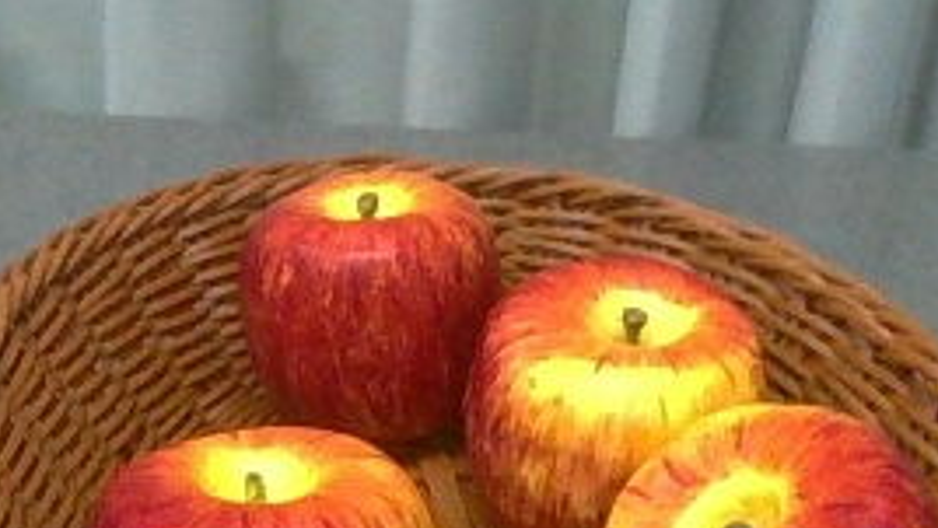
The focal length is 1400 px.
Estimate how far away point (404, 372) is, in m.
0.350
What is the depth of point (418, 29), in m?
0.644
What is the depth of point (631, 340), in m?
0.315
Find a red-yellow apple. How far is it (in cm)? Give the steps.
Location: (603, 354)
Edge pixels: (483, 497), (699, 277)
Span in the image = sqrt((699 - 483)^2 + (497 - 277)^2) = 308 px
Actual span ≈ 7.3 cm
Distance from the camera = focal length * actual span / span in the image = 1400 * 7.3 / 308 = 33.2 cm
